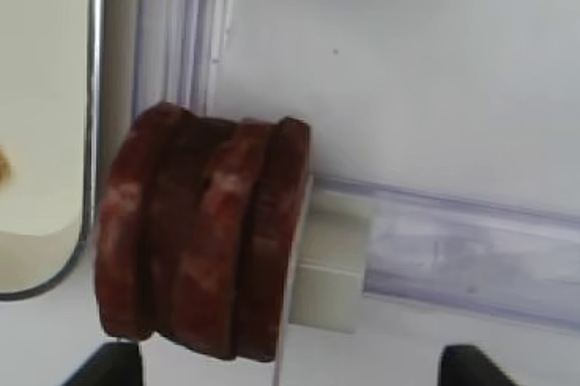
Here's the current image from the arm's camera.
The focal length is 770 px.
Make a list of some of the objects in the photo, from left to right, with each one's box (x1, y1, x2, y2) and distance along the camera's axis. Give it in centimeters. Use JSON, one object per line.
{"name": "sliced brown sausage", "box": [95, 102, 192, 340], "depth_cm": 17.3}
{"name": "sliced brown sausage", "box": [148, 118, 236, 339], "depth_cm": 17.2}
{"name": "sliced brown sausage", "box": [173, 121, 273, 359], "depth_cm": 16.4}
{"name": "sliced brown sausage", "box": [233, 118, 310, 362], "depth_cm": 17.0}

